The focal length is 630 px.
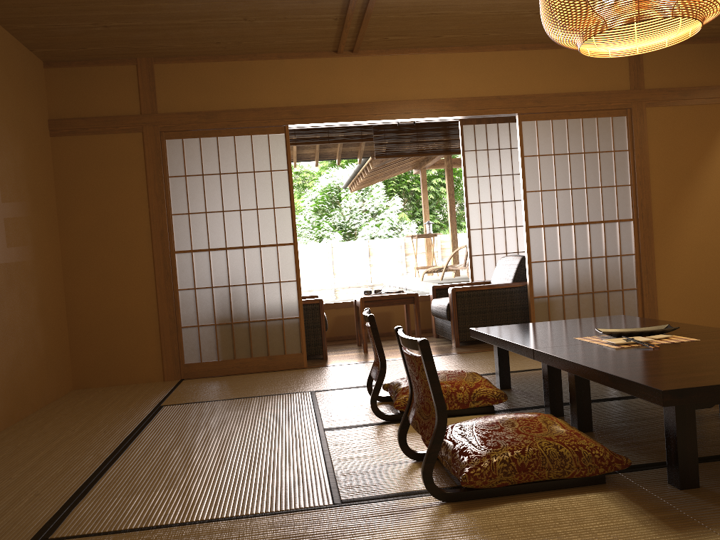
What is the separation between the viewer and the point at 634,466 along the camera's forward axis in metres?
2.27

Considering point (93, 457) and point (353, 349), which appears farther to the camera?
point (353, 349)

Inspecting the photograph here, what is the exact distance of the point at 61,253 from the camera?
482cm

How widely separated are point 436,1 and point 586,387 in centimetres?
279

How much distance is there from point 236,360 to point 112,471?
2331 mm

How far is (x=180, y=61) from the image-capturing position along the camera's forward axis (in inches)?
194

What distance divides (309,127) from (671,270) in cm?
377

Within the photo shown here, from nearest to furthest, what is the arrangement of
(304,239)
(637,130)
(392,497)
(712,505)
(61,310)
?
(712,505) < (392,497) < (61,310) < (637,130) < (304,239)

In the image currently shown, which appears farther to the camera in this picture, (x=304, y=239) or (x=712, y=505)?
(x=304, y=239)

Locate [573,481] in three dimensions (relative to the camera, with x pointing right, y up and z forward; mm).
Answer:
(718, -710, 2107)

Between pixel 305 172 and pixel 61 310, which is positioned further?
pixel 305 172

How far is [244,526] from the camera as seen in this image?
1.99 meters

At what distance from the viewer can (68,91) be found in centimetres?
483

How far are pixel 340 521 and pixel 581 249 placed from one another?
7.66 metres

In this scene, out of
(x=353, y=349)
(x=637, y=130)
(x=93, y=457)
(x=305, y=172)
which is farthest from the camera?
(x=305, y=172)

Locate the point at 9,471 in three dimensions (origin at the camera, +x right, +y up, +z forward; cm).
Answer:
(-156, -90, 279)

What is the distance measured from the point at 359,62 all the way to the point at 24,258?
287cm

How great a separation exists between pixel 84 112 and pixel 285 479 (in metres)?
3.64

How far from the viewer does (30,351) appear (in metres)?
4.11

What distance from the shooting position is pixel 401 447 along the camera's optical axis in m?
2.49

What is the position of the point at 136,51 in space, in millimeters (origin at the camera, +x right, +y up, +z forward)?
(-1665, 1624, 4737)

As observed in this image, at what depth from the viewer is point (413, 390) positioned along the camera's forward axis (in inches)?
97.5

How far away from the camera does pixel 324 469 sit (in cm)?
249
